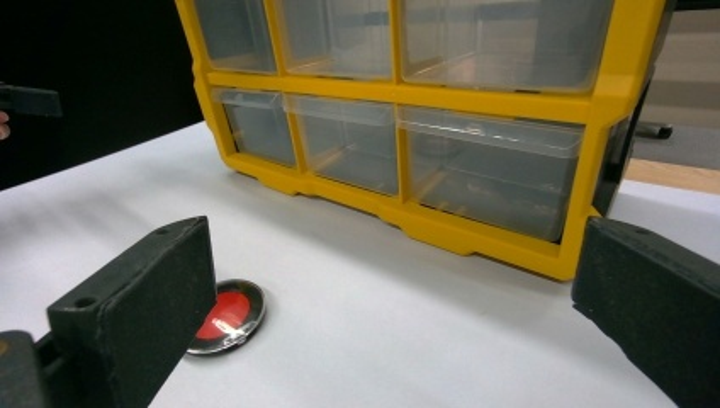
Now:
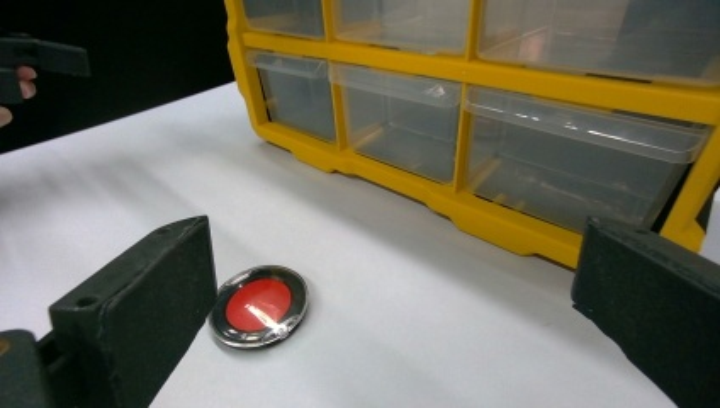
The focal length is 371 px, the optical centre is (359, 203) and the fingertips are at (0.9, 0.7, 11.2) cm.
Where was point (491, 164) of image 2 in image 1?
[436, 176]
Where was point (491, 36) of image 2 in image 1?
[416, 62]
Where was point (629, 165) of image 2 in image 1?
[535, 165]
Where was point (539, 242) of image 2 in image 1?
[478, 241]
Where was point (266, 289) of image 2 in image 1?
[227, 300]
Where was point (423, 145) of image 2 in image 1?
[381, 165]
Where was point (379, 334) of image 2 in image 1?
[330, 332]
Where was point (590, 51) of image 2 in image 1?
[500, 71]
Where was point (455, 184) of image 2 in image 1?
[401, 195]
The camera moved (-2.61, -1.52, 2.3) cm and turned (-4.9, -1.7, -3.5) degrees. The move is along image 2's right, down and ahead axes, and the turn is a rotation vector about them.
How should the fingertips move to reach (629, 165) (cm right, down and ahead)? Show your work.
Match in image 1: (535, 165)
Lens distortion: small
Corrected for the turn = (535, 165) rotated by (4.9, 1.7, 3.5) degrees = (554, 143)
Disparity in x = 554 - 629 = -75 px
Pixels from centre = 554 - 359 = 195 px
Depth = (focal length × move right - pixels from centre × move ahead) / disparity = (371 × (-2.61) - 195 × 2.3) / (-75) = (-968.31 - 448.5) / (-75) = -1416.81 / (-75) = 18.9 cm
Right of the camera ≈ 13.9 cm
Down from the camera ≈ -2.0 cm
Offset = (right, down, depth) - fingertips = (13.9, -2.0, 18.9) - (0.9, 0.7, 11.2) = (13.0, -2.7, 7.7) cm
Would the fingertips close on that exact spot? no
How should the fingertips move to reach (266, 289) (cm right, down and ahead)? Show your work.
Match in image 1: (227, 300)
Lens distortion: small
Corrected for the turn = (227, 300) rotated by (4.9, 1.7, 3.5) degrees = (237, 258)
Disparity in y = 258 - 289 = -31 px
Pixels from centre = 258 - 203 = 55 px
Depth = (focal length × move down - pixels from centre × move ahead) / disparity = (371 × (-1.52) - 55 × 2.3) / (-31) = (-563.92 - 126.5) / (-31) = -690.42 / (-31) = 22.3 cm
Right of the camera = (x - centre x) × depth / focal length = (266 - 359) × 22.3 / 371 = -5.6 cm
Down from the camera = (y - centre y) × depth / focal length = (289 - 203) × 22.3 / 371 = 5.2 cm
Offset = (right, down, depth) - fingertips = (-5.6, 5.2, 22.3) - (0.9, 0.7, 11.2) = (-6.5, 4.5, 11.1) cm
Would the fingertips close on that exact spot? no
